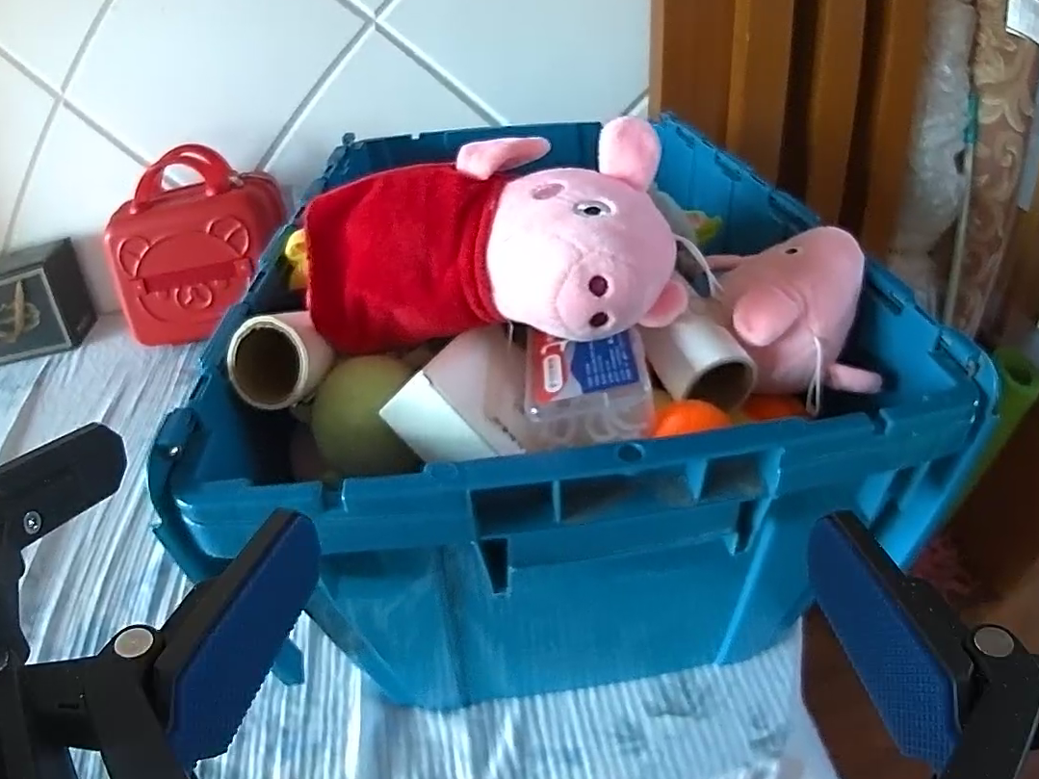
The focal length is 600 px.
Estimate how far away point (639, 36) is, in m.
0.882
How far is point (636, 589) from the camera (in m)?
0.292
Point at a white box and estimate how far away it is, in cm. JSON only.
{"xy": [460, 411], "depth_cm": 24.7}
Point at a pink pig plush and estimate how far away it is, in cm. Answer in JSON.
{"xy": [792, 298], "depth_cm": 29.2}
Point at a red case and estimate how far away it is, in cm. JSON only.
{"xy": [182, 250], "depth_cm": 71.4}
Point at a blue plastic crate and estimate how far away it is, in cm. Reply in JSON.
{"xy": [669, 598], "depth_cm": 30.5}
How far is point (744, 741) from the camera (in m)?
0.341
